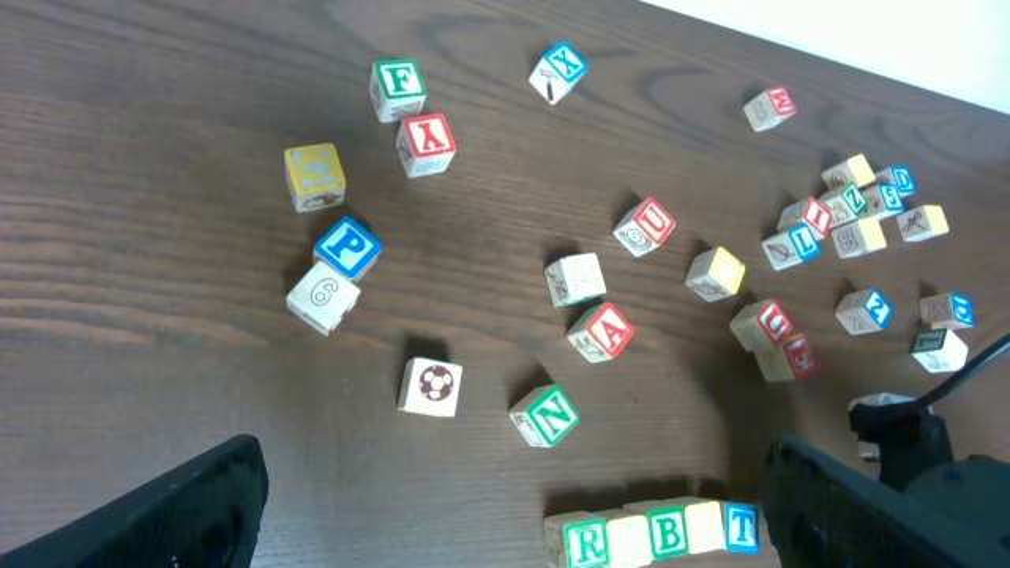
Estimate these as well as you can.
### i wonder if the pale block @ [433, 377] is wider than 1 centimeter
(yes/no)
yes

